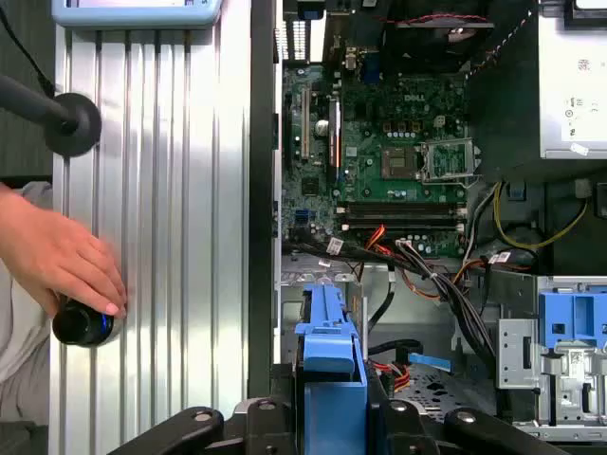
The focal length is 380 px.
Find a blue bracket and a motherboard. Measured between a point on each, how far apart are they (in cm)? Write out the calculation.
Blue bracket: pixel (334, 403), depth ≈ 12.4 cm
Motherboard: pixel (377, 152), depth ≈ 47.4 cm
Offset across the image ≈ 17.9 cm
Depth offset = 47.4 − 12.4 = 35.0 cm
Straight-line distance = √(offset across the image² + depth offset²) = √(17.9² + 35.0²) = 39.3 cm
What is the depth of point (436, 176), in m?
0.464
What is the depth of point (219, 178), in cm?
49.2
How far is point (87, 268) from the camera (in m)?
0.450
